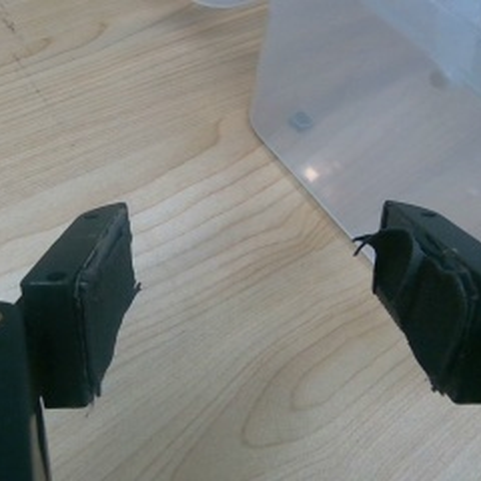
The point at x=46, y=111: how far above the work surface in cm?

0.0 cm

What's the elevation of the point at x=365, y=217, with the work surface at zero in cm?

1.7 cm

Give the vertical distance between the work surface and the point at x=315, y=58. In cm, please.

5.8 cm

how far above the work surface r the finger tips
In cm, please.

5.9 cm

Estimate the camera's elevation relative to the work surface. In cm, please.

16.0 cm

